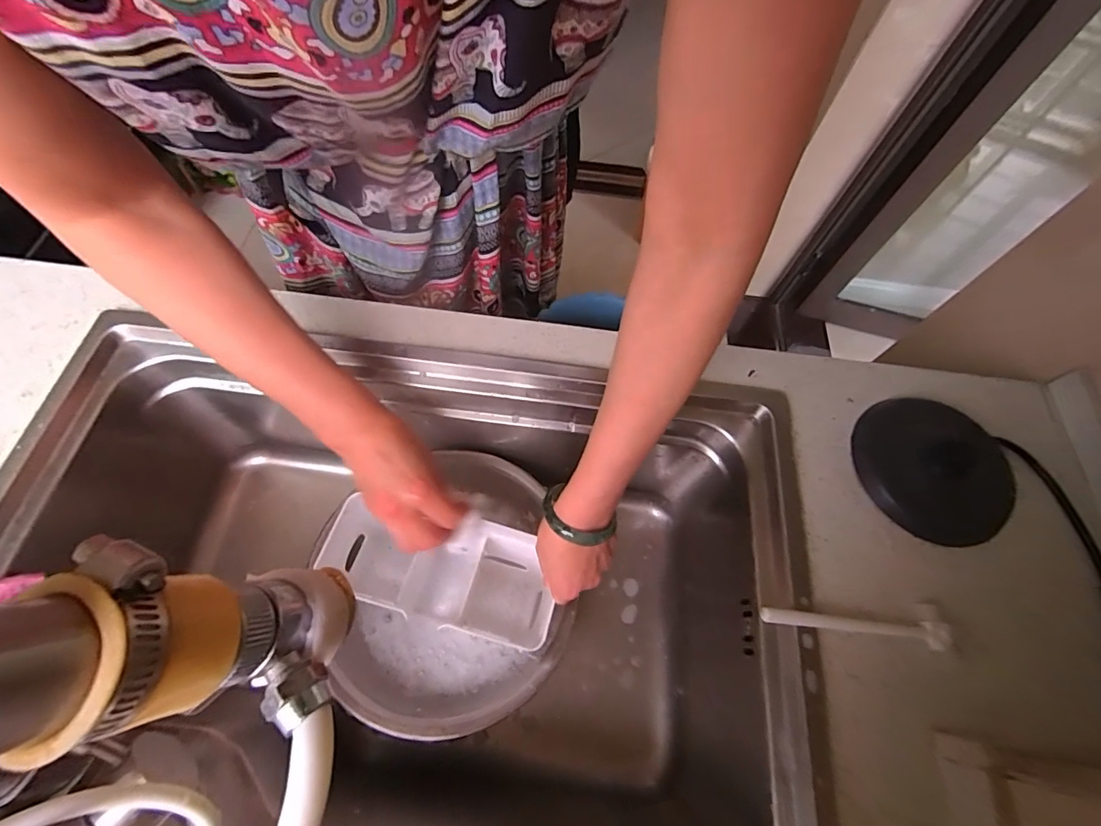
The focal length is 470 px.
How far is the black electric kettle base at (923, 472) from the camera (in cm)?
44.1
